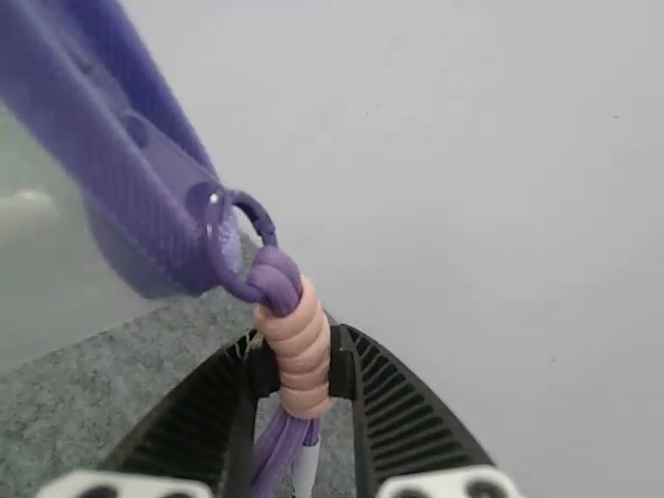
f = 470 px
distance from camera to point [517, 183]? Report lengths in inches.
15.4 inches
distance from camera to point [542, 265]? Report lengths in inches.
15.9 inches
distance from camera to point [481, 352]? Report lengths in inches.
18.1 inches
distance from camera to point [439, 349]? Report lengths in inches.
18.9 inches
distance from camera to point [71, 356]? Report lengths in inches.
12.2 inches
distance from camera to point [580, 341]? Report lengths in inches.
16.3 inches
